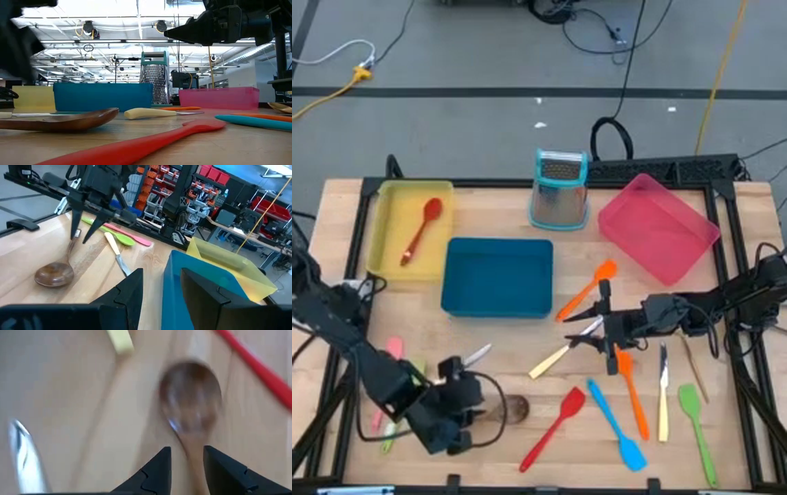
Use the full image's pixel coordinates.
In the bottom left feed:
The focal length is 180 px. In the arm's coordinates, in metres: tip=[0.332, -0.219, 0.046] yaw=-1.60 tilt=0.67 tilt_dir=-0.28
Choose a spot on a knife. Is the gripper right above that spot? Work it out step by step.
Knife: at (27, 457)
Where the gripper would land: (168, 460)
Gap right in the image ≈ -0.118 m
Gap up in the image ≈ 0.001 m
Image right, in the arm's axes = (cos(yaw), sin(yaw)) = (cos(-1.60), sin(-1.60)) = (-0.029, -1.000)
Image up, in the arm's axes = (-sin(yaw), cos(yaw)) = (1.000, -0.029)
Move = gap right × image right + gap up × image up = -0.118 × (-0.029, -1.000) + 0.001 × (1.000, -0.029) = (0.004, 0.118) m
New position = tip + move = (0.332, -0.219) + (0.004, 0.118) = (0.336, -0.101) m
Distance to move = √(0.004² + 0.118²) = 0.118 m
Lined up (within 0.02 m)? 0.118 ≥ 0.02, so no
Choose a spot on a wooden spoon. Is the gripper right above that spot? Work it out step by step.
Wooden spoon: at (191, 402)
Where the gripper would land: (168, 460)
Gap right in the image ≈ 0.020 m
Gap up in the image ≈ 0.054 m
Image right, in the arm's axes = (cos(yaw), sin(yaw)) = (cos(-1.60), sin(-1.60)) = (-0.029, -1.000)
Image up, in the arm's axes = (-sin(yaw), cos(yaw)) = (1.000, -0.029)
Move = gap right × image right + gap up × image up = 0.020 × (-0.029, -1.000) + 0.054 × (1.000, -0.029) = (0.053, -0.022) m
New position = tip + move = (0.332, -0.219) + (0.053, -0.022) = (0.385, -0.241) m
Distance to move = √(0.053² + (-0.022)²) = 0.057 m
Lined up (within 0.02 m)? 0.057 ≥ 0.02, so no
